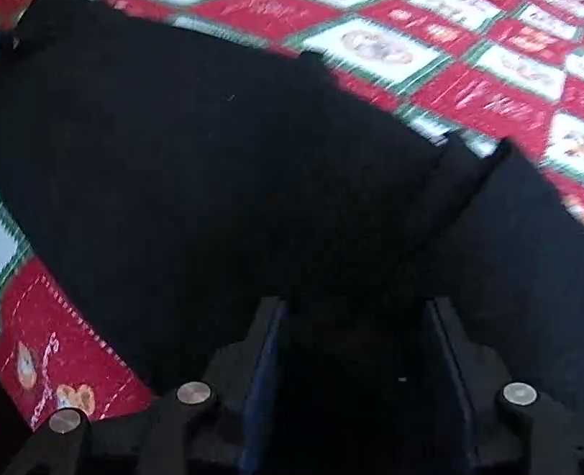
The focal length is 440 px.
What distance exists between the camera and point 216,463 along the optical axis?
71 millimetres

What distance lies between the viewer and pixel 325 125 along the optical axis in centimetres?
18.6

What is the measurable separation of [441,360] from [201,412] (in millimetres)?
52

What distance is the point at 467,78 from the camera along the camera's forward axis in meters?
0.272

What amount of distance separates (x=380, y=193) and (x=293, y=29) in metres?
0.181

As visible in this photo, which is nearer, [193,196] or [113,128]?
[193,196]

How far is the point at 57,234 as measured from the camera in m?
0.171

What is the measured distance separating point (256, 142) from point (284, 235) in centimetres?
4.9

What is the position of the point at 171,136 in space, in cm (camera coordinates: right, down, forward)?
(-5.5, -4.4, 19.0)

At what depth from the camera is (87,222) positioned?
6.69 inches

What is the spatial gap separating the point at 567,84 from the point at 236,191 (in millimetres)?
304

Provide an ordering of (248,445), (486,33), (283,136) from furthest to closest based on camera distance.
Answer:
(486,33)
(283,136)
(248,445)

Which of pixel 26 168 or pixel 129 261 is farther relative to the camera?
pixel 26 168

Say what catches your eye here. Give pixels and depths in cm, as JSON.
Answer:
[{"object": "black pants", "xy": [218, 188], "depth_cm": 17.3}]

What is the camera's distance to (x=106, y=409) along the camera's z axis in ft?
0.456

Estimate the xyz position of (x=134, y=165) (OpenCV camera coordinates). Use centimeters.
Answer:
(-6.9, -3.0, 18.1)

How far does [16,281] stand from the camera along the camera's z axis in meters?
0.170

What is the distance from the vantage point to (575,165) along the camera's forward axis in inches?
8.46
